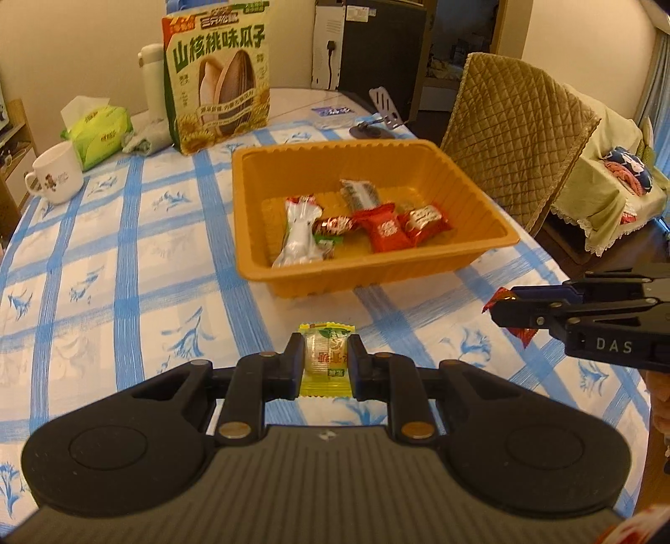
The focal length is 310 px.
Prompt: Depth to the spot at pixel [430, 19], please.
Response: About 192.4 centimeters.

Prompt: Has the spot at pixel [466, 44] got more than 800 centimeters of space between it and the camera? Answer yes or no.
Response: No.

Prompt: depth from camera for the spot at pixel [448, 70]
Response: About 274.3 centimeters.

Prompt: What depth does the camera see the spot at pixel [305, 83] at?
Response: About 114.5 centimeters.

